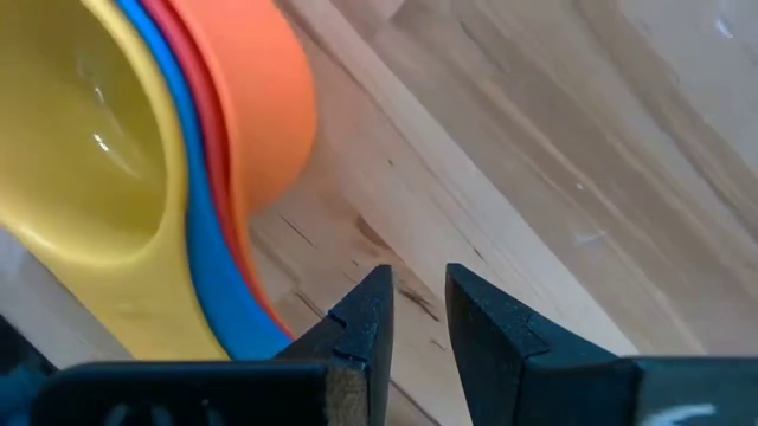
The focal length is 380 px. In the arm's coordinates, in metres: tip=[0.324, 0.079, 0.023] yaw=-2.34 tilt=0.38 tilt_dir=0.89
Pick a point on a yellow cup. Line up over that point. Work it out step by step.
Yellow cup: pixel (92, 165)
Spot straight below the gripper: (448, 235)
Gap right in the image ~ -0.097 m
Gap up in the image ~ 0.030 m
Image right, in the arm's axes = (cos(yaw), sin(yaw)) = (cos(-2.34), sin(-2.34)) = (-0.696, -0.718)
Image up, in the arm's axes = (-sin(yaw), cos(yaw)) = (0.718, -0.696)
Move = gap right * image right + gap up * image up = -0.097 * (-0.696, -0.718) + 0.030 * (0.718, -0.696) = (0.089, 0.049) m
Target = tip + move = (0.324, 0.079) + (0.089, 0.049) = (0.413, 0.128) m
Length of the move = sqrt(0.089**2 + 0.049**2) = 0.102 m
Already lined up (within 0.02 m)? 0.102 >= 0.02, so no
